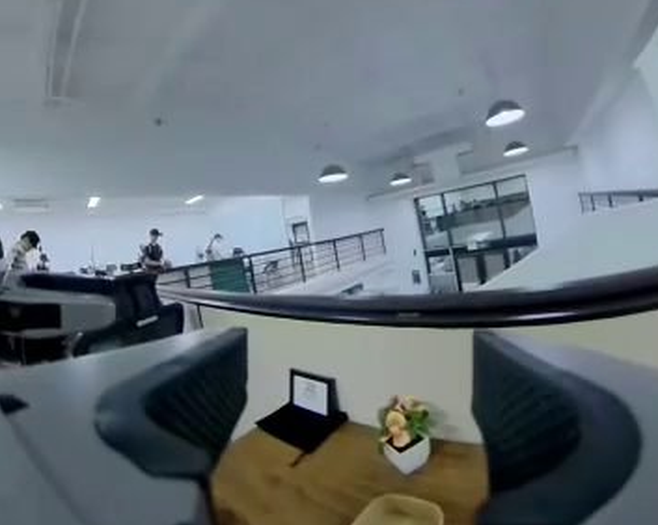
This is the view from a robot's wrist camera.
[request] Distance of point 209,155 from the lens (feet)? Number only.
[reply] 14.0
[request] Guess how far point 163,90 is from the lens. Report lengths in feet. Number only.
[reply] 9.9
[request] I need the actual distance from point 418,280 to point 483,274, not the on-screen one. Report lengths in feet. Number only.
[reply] 5.0
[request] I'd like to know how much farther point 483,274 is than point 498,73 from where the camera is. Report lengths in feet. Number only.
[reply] 9.2
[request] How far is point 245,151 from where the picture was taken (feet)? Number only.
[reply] 15.0
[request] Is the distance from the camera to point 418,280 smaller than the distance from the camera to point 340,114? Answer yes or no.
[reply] no
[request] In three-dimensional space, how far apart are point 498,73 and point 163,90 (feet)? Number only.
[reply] 15.8
